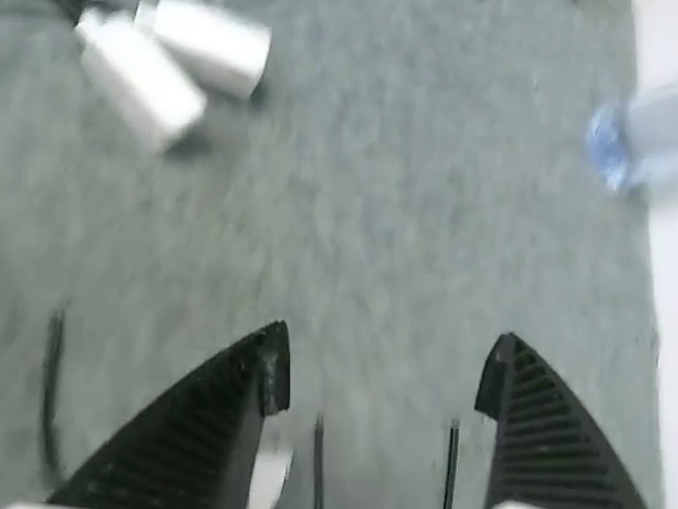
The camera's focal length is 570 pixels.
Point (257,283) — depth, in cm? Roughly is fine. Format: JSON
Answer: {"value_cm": 26}
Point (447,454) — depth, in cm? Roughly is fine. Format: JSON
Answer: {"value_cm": 31}
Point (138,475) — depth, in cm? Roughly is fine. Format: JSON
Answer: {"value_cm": 9}
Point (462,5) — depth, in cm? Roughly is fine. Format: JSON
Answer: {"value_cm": 36}
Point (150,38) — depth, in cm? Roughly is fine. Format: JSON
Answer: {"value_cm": 23}
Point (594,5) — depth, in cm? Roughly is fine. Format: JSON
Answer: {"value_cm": 43}
